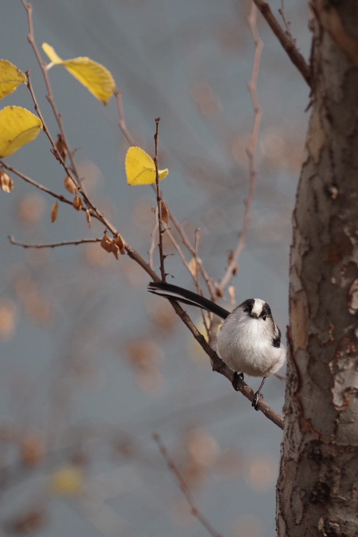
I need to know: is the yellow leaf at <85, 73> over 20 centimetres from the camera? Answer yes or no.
Yes
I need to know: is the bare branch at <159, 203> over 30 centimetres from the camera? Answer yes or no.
Yes
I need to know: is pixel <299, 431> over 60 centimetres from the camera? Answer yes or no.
No
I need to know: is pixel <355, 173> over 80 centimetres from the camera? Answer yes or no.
No
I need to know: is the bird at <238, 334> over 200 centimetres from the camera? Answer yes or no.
No
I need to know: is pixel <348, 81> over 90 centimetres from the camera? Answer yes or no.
No
